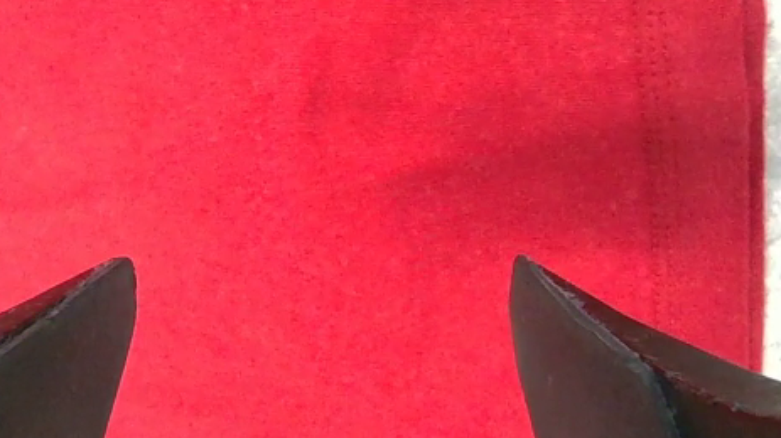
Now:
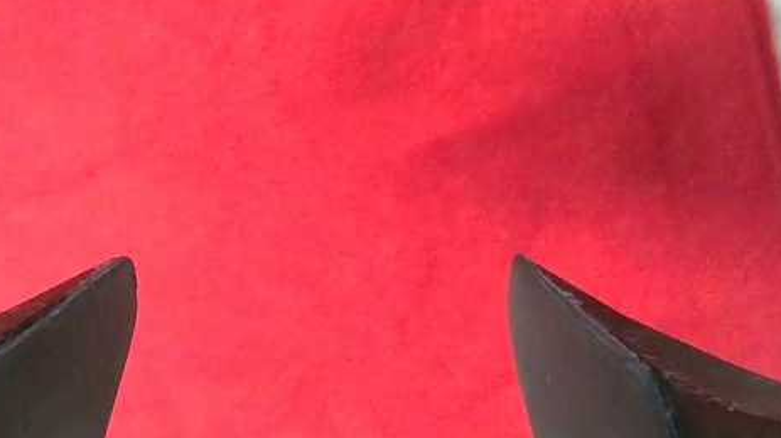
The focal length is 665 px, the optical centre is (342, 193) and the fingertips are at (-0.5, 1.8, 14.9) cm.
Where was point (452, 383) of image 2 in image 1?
[418, 435]
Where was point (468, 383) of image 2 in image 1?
[433, 436]
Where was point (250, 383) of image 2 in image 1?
[218, 419]
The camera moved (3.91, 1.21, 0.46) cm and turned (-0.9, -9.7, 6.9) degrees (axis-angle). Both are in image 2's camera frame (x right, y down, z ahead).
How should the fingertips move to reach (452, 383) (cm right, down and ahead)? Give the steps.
In image 1: (418, 435)
Lens distortion: small
With the camera's turn undone = (418, 435) rotated by (0.9, 9.7, -6.9) degrees = (564, 414)
Parallax in x = 564 - 452 = 112 px
Pixels from centre = 564 - 342 = 222 px
Depth = (focal length × move right - pixels from centre × move ahead) / parallax = (665 × 3.91 - 222 × 0.46) / 112 = (2600.15 - 102.12) / 112 = 2498.03 / 112 = 22.3 cm
Right of the camera = (x - centre x) × depth / focal length = (452 - 342) × 22.3 / 665 = 3.7 cm
Down from the camera = (y - centre y) × depth / focal length = (383 - 193) × 22.3 / 665 = 6.4 cm
Offset = (right, down, depth) - fingertips = (3.7, 6.4, 22.3) - (-0.5, 1.8, 14.9) = (4.2, 4.6, 7.4) cm
Between the fingers? no
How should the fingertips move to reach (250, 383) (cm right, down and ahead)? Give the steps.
In image 1: (218, 419)
Lens distortion: small
With the camera's turn undone = (218, 419) rotated by (0.9, 9.7, -6.9) degrees = (359, 411)
Parallax in x = 359 - 250 = 109 px
Pixels from centre = 359 - 342 = 17 px
Depth = (focal length × move right - pixels from centre × move ahead) / parallax = (665 × 3.91 - 17 × 0.46) / 109 = (2600.15 - 7.82) / 109 = 2592.33 / 109 = 23.8 cm
Right of the camera = (x - centre x) × depth / focal length = (250 - 342) × 23.8 / 665 = -3.3 cm
Down from the camera = (y - centre y) × depth / focal length = (383 - 193) × 23.8 / 665 = 6.8 cm
Offset = (right, down, depth) - fingertips = (-3.3, 6.8, 23.8) - (-0.5, 1.8, 14.9) = (-2.8, 5.0, 8.9) cm
Between the fingers? no
